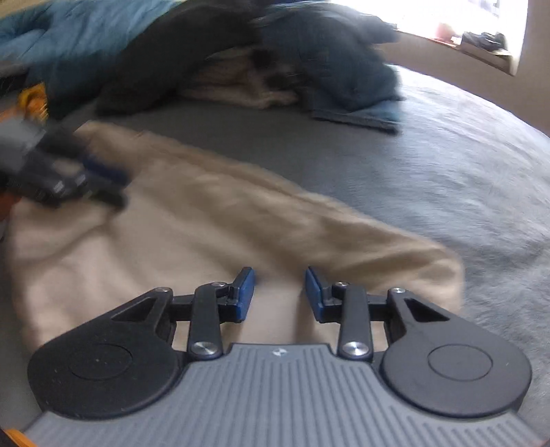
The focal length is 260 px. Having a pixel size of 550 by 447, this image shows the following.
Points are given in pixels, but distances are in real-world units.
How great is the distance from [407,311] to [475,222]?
0.187m

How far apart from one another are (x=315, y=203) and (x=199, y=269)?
3.67 inches

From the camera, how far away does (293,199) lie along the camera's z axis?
0.649 feet

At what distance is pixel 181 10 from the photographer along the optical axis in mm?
337

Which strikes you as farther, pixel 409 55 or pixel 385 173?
pixel 409 55

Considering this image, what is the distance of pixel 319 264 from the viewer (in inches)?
6.02

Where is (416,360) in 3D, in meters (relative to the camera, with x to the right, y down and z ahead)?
(0.033, 0.035, 0.050)

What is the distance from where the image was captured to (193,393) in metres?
0.042

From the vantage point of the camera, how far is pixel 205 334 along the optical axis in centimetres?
6.5

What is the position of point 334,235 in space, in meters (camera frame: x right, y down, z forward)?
(0.033, 0.010, 0.159)

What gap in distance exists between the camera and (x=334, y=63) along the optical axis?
0.952 ft

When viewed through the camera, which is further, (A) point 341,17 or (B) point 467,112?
(B) point 467,112

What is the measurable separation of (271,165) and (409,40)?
1.490 metres

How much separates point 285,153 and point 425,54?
1.463 m

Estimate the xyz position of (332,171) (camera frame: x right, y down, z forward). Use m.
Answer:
(0.049, -0.046, 0.244)

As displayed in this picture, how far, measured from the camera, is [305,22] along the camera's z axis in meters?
0.261

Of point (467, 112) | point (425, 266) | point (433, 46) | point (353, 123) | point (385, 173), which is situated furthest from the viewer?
point (433, 46)

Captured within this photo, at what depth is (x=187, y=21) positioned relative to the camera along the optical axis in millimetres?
326

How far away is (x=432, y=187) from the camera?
0.753 feet

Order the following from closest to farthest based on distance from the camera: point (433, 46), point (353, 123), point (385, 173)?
point (385, 173)
point (353, 123)
point (433, 46)

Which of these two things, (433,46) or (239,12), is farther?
(433,46)

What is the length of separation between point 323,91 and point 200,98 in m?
0.207
